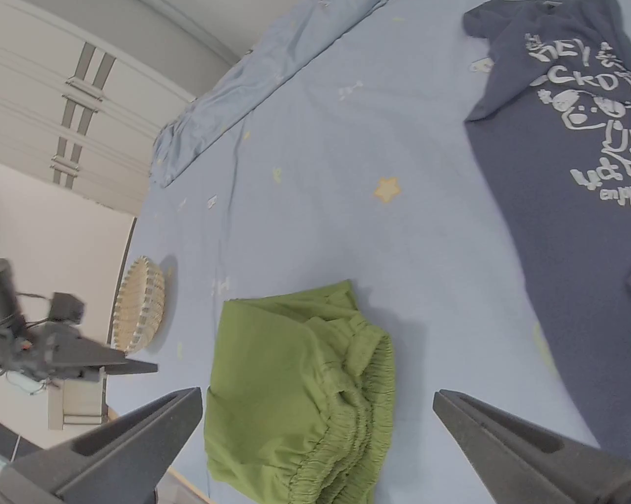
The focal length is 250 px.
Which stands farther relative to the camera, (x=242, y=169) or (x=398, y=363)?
(x=242, y=169)

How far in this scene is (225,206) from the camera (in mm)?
540

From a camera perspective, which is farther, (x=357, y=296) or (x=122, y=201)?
(x=122, y=201)

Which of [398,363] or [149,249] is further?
[149,249]

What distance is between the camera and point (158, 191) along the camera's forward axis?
41.12 inches

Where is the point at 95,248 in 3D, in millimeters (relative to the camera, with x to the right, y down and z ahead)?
(-2871, -89, 2663)

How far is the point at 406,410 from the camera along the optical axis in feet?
0.658

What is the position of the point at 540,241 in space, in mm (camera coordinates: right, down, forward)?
(192, -12, 173)

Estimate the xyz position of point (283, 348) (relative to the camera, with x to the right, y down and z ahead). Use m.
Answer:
(-0.034, 0.104, 0.261)

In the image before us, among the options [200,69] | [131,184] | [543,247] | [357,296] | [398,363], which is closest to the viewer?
[543,247]

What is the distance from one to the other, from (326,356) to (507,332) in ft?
0.517

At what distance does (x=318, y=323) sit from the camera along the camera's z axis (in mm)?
248

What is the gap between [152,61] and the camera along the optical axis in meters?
0.957

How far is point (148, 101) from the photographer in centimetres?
111.3

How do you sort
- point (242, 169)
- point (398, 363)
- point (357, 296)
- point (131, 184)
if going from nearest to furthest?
point (398, 363), point (357, 296), point (242, 169), point (131, 184)

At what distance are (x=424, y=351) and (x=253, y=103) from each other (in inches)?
28.47

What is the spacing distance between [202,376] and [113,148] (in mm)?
1758

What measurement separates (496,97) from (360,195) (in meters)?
0.204

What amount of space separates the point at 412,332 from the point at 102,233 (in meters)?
3.848

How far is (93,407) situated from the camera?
202.8 centimetres

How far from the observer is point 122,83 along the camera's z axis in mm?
976

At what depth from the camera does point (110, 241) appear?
283.9 centimetres

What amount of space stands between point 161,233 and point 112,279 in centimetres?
294.6
